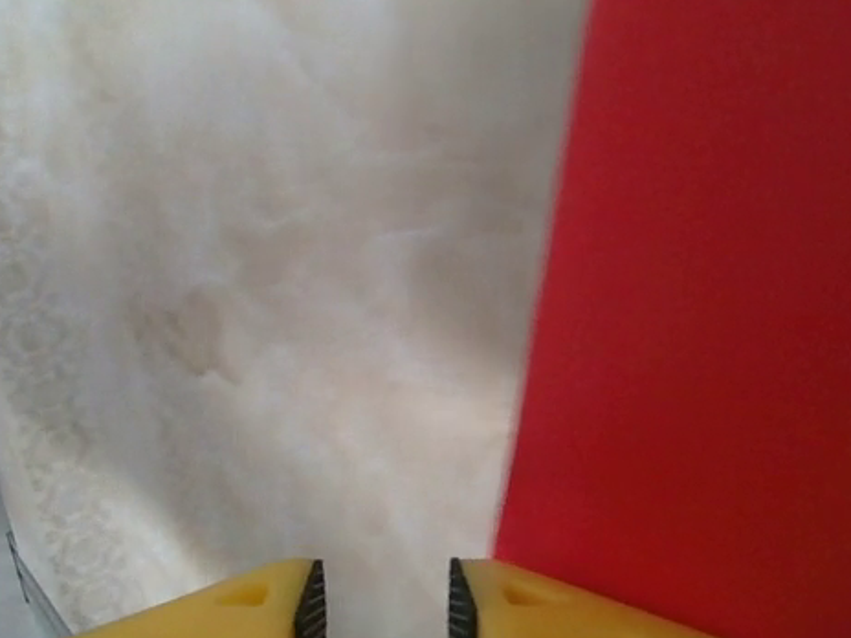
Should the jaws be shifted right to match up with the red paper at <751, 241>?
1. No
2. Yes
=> 2
